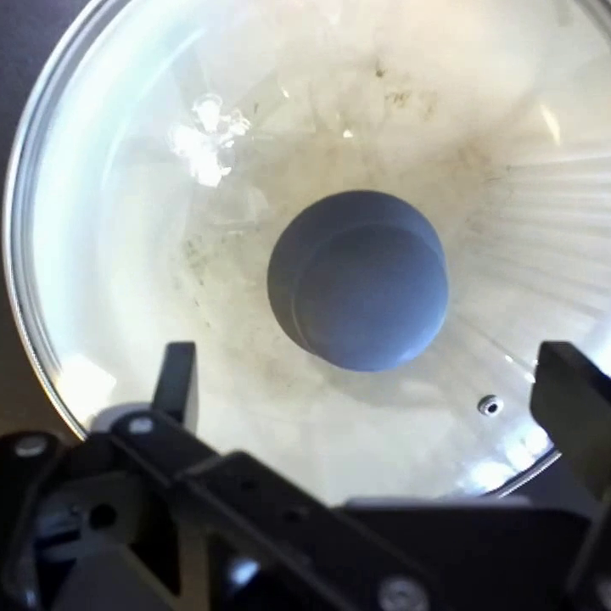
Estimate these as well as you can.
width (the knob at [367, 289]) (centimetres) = 6.1
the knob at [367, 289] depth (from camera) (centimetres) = 20.2
